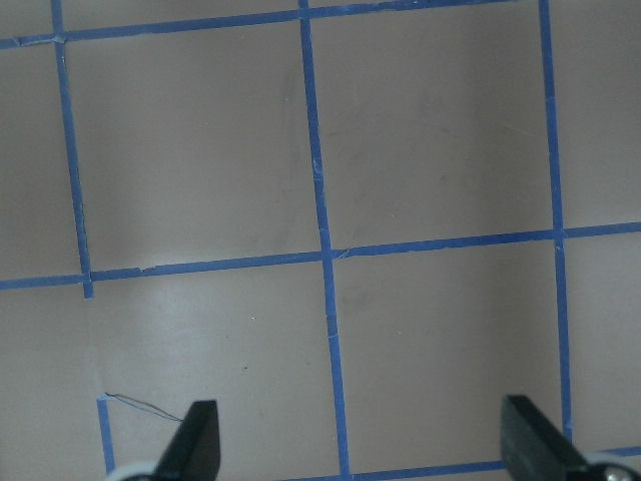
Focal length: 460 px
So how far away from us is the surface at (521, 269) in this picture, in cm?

Maybe 47.6 centimetres.

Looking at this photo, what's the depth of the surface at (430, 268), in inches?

It's about 18.7 inches away.

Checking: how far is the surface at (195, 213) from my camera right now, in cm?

Estimated at 46.8 centimetres.

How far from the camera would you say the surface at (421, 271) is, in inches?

Depth: 18.7 inches.

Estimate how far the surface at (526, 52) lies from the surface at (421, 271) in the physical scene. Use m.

roughly 0.242 metres

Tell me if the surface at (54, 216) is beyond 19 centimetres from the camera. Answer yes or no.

Yes

